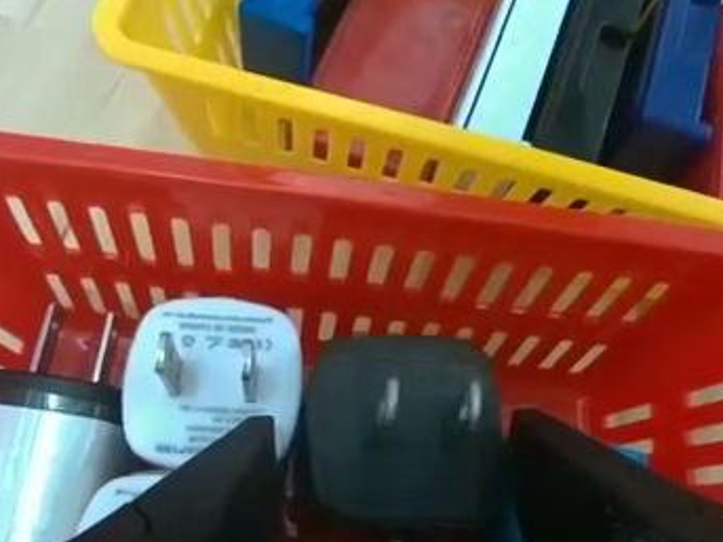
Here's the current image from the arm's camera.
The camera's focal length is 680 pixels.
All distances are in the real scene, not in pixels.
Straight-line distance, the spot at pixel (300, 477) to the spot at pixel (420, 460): 20 mm.
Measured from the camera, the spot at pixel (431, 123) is 113 mm away.
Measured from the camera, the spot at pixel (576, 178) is 112 mm away.
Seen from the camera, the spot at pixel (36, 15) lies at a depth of 183 mm.
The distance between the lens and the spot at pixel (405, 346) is 102 mm.
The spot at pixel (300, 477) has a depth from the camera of 102 mm.
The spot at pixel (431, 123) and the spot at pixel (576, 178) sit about 25 mm from each other.
